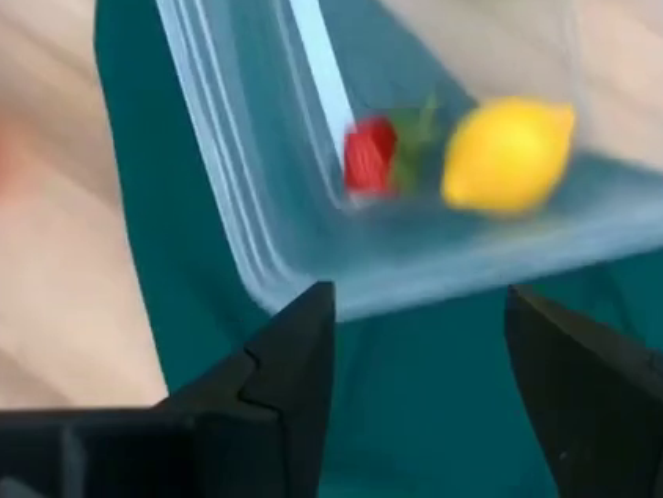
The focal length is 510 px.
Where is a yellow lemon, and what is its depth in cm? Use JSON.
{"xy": [511, 143], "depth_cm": 18.5}
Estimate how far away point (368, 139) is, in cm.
21.6
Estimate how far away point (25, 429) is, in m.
0.036
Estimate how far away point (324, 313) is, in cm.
8.9
